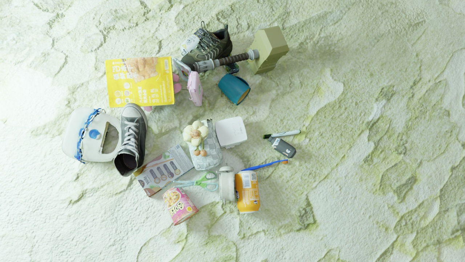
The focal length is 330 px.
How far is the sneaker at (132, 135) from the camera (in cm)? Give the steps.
Edges: (137, 105), (125, 176)
Physical span parallel to the image plane ≈ 23.9 cm
Span in the image = √((137 - 125)² + (176 - 105)²) = 72 px
Depth = focal length · physical span / span in the image = 330 · 23.9 / 72 = 109.5 cm
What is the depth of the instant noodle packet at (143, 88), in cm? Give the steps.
Edges: (106, 82), (173, 82)
Physical span parallel to the image plane ≈ 22.6 cm
Span in the image = 173 - 106 = 67 px
Depth = focal length · physical span / span in the image = 330 · 22.6 / 67 = 111.3 cm
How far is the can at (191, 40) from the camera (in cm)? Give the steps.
Edges: (181, 54), (206, 31)
Physical span parallel to the image plane ≈ 13.1 cm
Span in the image = √((206 - 181)² + (54 - 31)²) = 34 px
Depth = focal length · physical span / span in the image = 330 · 13.1 / 34 = 127.1 cm
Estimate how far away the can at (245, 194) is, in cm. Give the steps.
Edges: (245, 170), (249, 212)
Physical span parallel to the image plane ≈ 14.8 cm
Span in the image = √((249 - 245)² + (212 - 170)²) = 42 px
Depth = focal length · physical span / span in the image = 330 · 14.8 / 42 = 116.3 cm
